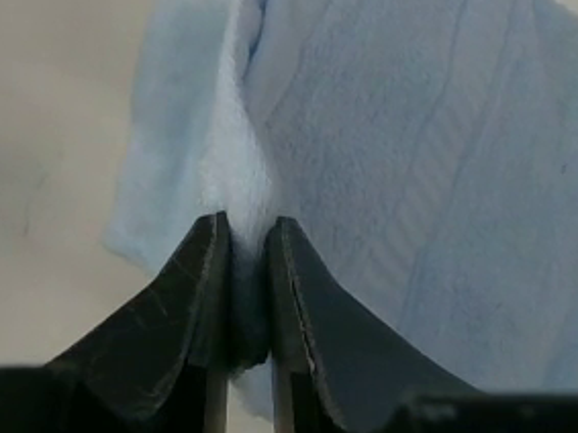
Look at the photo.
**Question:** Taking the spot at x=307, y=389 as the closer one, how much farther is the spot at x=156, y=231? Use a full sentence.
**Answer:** The difference in camera distance, the spot at x=156, y=231 minus the spot at x=307, y=389, is 0.375 m.

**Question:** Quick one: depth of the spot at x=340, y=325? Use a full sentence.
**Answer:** The distance between the lens and the spot at x=340, y=325 is 0.095 m.

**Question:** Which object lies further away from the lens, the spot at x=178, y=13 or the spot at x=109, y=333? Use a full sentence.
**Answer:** In this photo, of the spot at x=178, y=13 and the spot at x=109, y=333, the more distant one is the spot at x=178, y=13.

